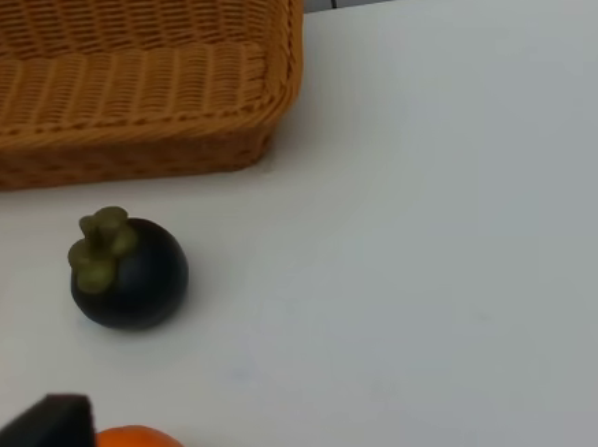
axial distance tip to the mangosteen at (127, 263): 30.2 centimetres
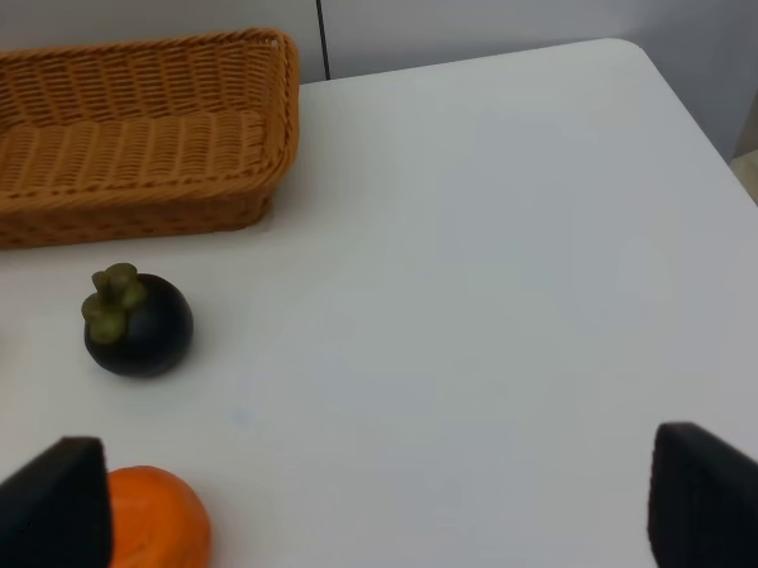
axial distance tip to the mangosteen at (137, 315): 30.2 centimetres
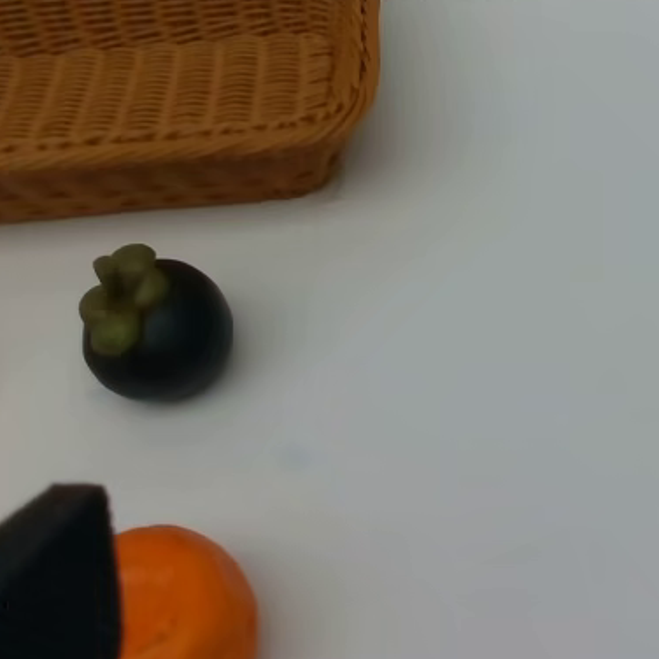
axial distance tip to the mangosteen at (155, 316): 30.3 centimetres
